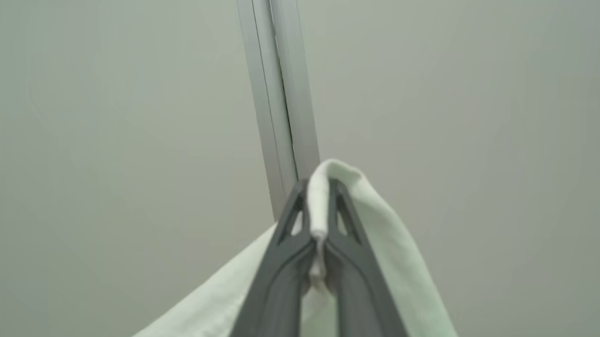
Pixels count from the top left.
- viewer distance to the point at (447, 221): 39.6 cm
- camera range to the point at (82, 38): 47.8 cm
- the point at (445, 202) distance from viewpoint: 39.4 cm
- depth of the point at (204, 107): 44.9 cm
